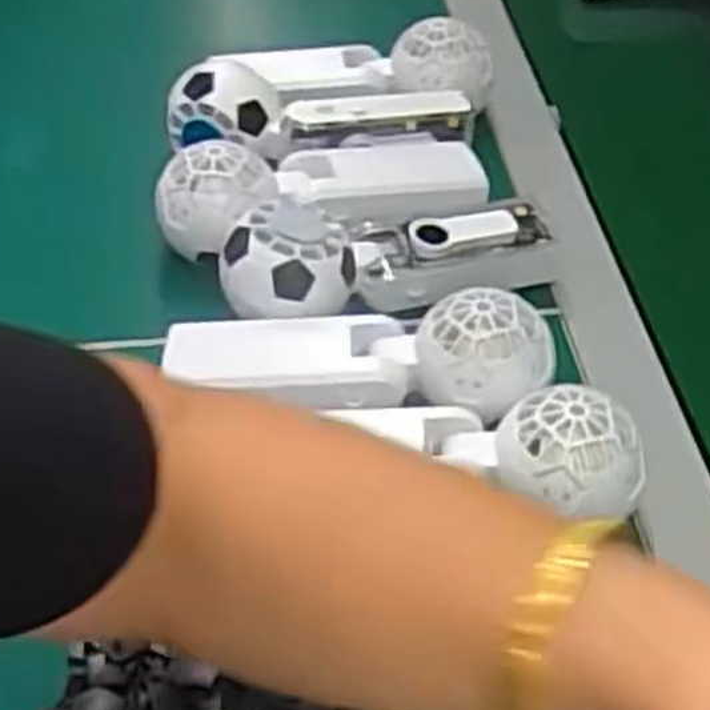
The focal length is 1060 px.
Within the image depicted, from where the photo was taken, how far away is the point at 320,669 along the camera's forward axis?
0.275 meters

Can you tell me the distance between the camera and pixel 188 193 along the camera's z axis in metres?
0.535

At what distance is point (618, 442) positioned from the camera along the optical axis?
41.6 centimetres

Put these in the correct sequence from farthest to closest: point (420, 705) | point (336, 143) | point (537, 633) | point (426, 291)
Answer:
1. point (336, 143)
2. point (426, 291)
3. point (420, 705)
4. point (537, 633)

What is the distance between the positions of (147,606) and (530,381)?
0.218m

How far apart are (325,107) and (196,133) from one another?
0.233ft

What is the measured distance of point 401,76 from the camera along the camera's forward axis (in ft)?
2.135

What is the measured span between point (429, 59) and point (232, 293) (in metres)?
0.224

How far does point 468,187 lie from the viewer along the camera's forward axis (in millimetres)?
565

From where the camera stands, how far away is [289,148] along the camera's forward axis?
22.87 inches

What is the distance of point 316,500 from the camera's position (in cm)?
26.6

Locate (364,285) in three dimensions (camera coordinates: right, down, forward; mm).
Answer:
(5, -34, 524)

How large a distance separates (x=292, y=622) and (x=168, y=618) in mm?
44

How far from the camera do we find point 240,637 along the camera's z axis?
28.5 cm

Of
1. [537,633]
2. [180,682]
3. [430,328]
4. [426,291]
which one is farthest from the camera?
[426,291]

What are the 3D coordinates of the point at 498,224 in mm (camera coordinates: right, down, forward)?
(74, -67, 543)

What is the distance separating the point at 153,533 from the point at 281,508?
0.133 feet

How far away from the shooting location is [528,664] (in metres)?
0.233

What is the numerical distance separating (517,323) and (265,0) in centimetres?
69.0

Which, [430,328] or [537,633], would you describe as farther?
[430,328]

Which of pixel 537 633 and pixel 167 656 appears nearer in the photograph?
pixel 537 633

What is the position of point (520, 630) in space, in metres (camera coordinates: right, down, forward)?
(0.037, 0.061, 0.232)

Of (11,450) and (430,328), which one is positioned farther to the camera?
(430,328)
